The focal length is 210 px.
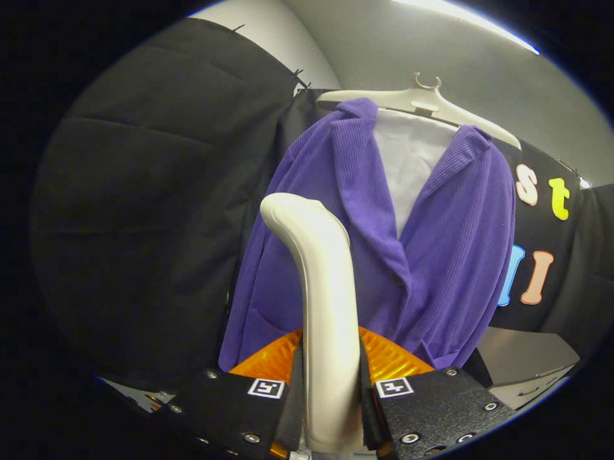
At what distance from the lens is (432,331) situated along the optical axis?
192mm

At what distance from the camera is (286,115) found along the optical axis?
3.162 feet

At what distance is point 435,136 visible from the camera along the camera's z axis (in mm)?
225

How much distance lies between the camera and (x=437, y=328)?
19.4 centimetres

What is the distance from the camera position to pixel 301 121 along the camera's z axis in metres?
0.99

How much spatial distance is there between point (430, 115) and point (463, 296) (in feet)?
1.02

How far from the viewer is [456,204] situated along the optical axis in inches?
7.79

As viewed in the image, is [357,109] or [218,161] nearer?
[357,109]

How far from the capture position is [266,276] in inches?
10.73

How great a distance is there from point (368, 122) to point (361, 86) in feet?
9.98

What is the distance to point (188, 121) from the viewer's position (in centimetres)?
52.1

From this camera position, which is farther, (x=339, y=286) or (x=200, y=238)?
(x=200, y=238)

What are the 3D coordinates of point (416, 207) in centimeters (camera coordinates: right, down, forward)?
(12.6, -3.2, 21.9)

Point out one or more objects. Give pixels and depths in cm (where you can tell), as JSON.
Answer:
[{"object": "pale hanger", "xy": [419, 102]}, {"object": "white steamer handle", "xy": [324, 306], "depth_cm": 10.8}]

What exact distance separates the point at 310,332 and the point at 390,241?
14.0 centimetres

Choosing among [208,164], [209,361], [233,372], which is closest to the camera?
[233,372]

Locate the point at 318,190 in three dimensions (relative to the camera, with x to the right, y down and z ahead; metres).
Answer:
(0.013, -0.057, 0.257)

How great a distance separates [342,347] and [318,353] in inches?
0.53
